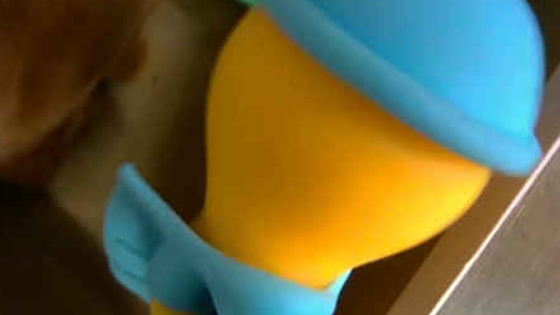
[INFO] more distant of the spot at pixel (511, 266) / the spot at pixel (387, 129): The spot at pixel (511, 266).
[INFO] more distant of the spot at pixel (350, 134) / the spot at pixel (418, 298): The spot at pixel (418, 298).
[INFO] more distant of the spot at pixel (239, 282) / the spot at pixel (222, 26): The spot at pixel (222, 26).
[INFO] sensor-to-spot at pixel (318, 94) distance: 6.2 cm.
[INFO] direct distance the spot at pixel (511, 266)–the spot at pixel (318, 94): 24.0 cm.
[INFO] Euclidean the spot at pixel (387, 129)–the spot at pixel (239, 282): 3.4 cm.
